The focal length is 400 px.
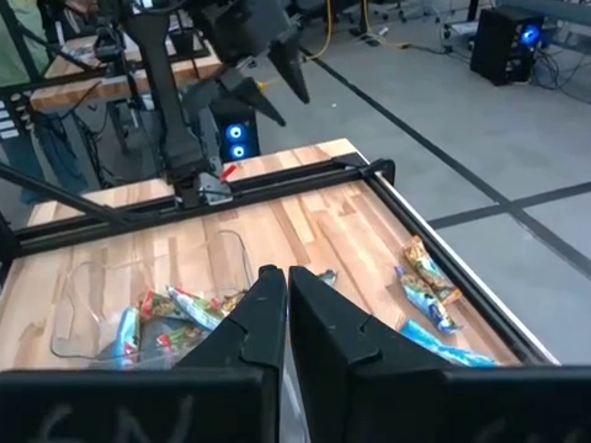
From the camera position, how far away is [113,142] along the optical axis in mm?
2770

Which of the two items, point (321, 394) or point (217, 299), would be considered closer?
point (321, 394)

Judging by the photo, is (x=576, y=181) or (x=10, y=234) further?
(x=576, y=181)

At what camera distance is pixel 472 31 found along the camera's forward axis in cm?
413.1

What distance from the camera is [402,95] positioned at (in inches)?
133.16

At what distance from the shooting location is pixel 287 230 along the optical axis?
2.467ft

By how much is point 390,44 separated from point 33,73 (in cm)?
385.6

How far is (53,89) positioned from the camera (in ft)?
5.055

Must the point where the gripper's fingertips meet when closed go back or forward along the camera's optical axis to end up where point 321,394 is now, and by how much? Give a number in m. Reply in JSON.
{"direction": "back", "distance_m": 0.033}

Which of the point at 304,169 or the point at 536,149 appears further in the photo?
the point at 536,149

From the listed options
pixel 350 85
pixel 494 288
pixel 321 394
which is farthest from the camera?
pixel 350 85

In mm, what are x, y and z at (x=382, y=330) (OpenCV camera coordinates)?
(15, 19, 73)

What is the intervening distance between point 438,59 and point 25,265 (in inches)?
165.12

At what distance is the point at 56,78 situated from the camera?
1576 mm

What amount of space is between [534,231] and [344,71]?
8.458ft

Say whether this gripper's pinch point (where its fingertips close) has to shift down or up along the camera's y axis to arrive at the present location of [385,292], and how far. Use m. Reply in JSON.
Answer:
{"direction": "down", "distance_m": 0.089}

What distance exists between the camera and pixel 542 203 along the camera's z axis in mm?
2151

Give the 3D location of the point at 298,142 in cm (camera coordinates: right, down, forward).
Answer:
(1.5, -55.9, 284.3)

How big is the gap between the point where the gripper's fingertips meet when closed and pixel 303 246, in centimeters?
60.7

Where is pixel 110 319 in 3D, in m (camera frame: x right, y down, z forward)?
(-0.290, 0.153, 0.603)

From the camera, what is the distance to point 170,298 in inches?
22.09

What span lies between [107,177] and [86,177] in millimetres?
115

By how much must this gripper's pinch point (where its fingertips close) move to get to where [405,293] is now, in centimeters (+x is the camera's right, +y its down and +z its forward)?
(16.2, 8.9, 50.7)

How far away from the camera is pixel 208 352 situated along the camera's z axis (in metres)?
0.062

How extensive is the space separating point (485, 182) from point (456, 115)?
91.4 cm

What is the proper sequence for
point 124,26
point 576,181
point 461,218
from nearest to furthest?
point 124,26 < point 461,218 < point 576,181

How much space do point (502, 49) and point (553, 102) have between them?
1.879 ft
